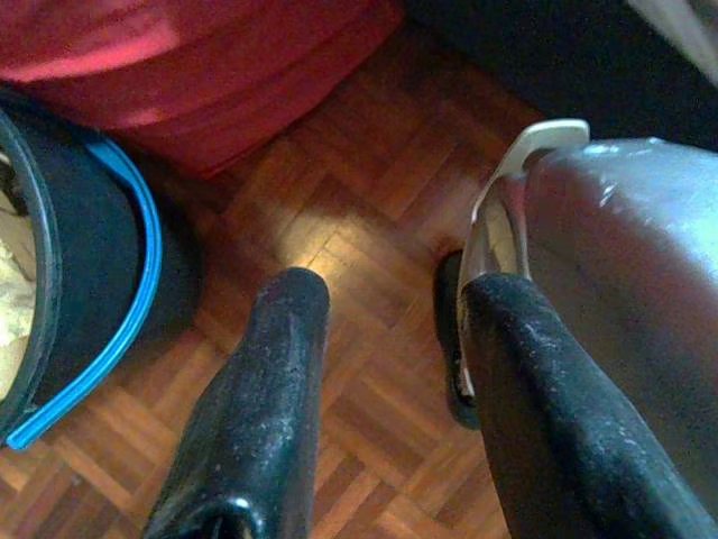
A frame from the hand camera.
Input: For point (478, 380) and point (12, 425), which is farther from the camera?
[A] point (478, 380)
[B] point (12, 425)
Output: [B]
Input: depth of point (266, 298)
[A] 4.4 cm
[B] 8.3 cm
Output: [B]
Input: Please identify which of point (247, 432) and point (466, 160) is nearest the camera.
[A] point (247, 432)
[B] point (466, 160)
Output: [A]
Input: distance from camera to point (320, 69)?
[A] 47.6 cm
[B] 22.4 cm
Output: [A]
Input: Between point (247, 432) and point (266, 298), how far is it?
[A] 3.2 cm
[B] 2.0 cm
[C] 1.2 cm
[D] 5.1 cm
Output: [A]
